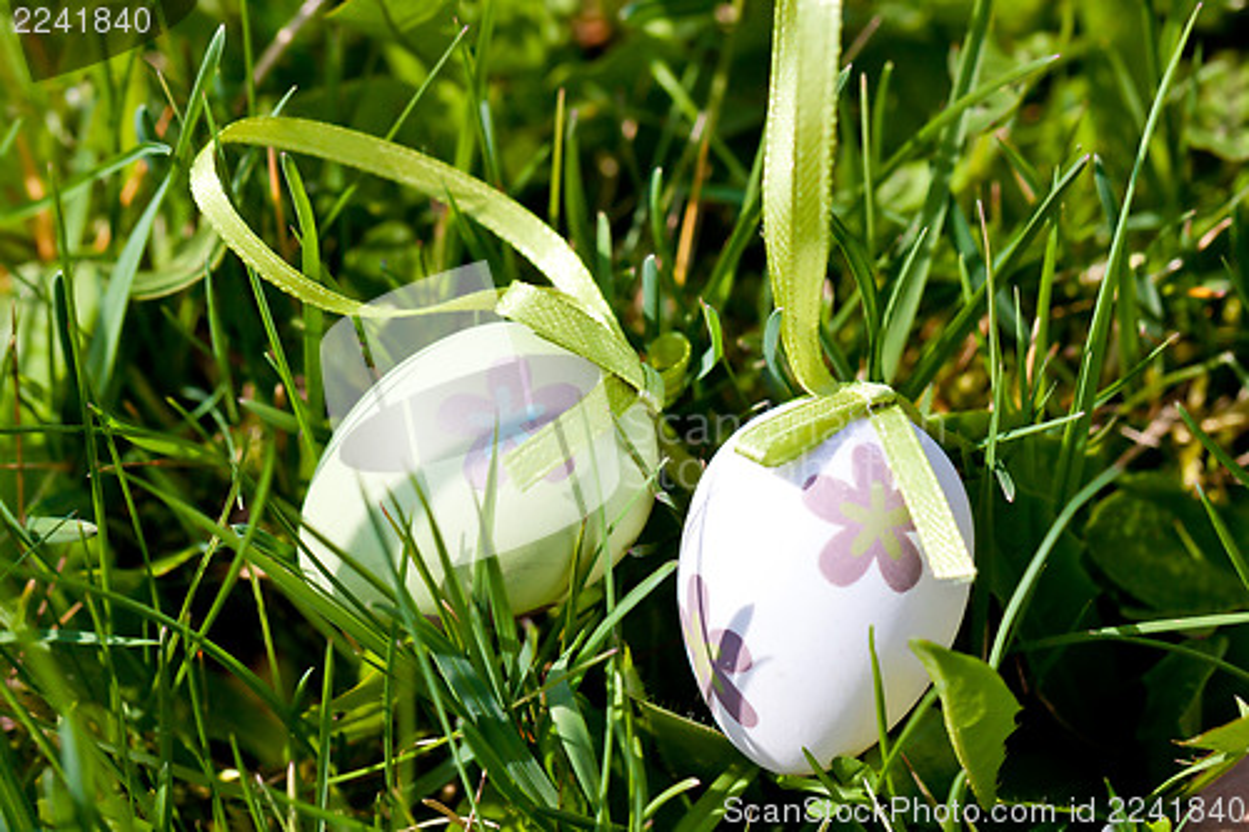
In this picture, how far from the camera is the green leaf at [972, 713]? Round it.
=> ~10 inches
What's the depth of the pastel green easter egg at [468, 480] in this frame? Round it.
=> ~11 inches
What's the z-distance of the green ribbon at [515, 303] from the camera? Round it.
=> ~11 inches
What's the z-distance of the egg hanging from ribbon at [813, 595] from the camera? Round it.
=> ~10 inches
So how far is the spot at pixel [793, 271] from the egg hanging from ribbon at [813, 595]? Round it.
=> ~2 inches
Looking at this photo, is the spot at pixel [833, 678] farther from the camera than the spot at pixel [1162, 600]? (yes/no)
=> No
